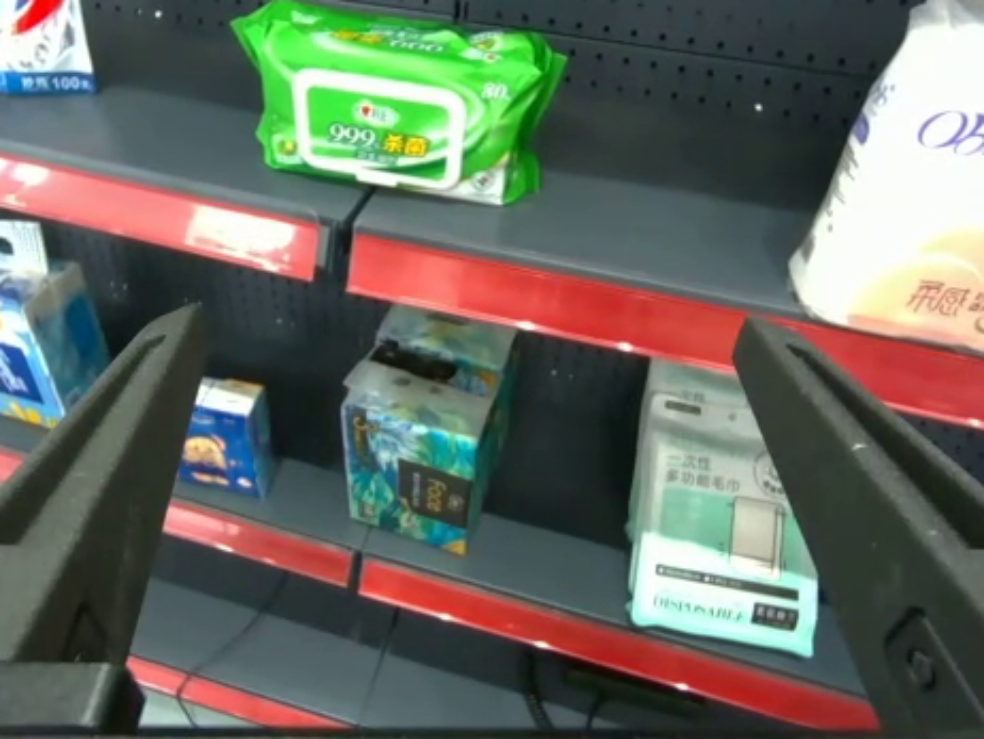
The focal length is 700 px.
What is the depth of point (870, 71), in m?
0.563
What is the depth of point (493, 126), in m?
0.445
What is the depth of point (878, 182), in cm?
36.4
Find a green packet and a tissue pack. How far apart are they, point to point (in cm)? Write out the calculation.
Green packet: at (407, 101), depth ~ 43.7 cm
Tissue pack: at (226, 448), depth ~ 69.1 cm
Offset in the image plane ~ 30.9 cm
Depth offset = 69.1 - 43.7 = 25.4 cm
Straight-line distance = sqrt(offset in the image plane**2 + depth offset**2) = sqrt(30.9**2 + 25.4**2) = 40.0 cm
